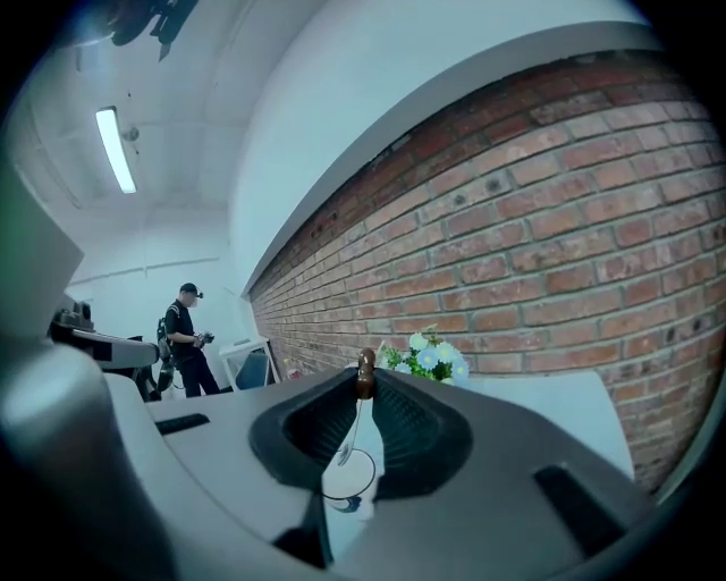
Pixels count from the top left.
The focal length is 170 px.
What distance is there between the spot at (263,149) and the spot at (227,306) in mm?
2409
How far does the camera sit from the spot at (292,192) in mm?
608
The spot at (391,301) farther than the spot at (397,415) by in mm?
467
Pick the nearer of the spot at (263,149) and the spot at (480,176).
spot at (480,176)
